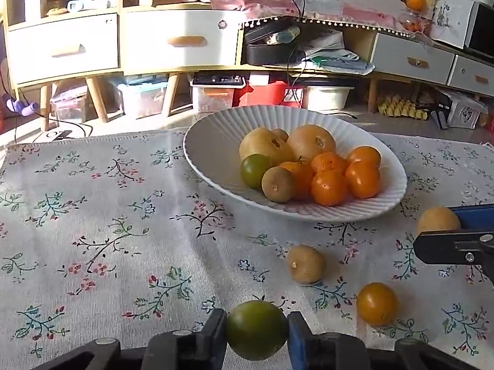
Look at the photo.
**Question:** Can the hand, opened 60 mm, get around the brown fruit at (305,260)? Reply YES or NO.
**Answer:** YES

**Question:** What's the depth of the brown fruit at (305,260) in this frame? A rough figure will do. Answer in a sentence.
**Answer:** The brown fruit at (305,260) sits 237 mm from the camera.

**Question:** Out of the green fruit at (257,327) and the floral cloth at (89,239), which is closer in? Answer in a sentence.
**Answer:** Between the green fruit at (257,327) and the floral cloth at (89,239), the one more in the foreground is the green fruit.

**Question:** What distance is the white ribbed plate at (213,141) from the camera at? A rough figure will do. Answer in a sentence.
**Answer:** The camera is separated from the white ribbed plate at (213,141) by 327 mm.

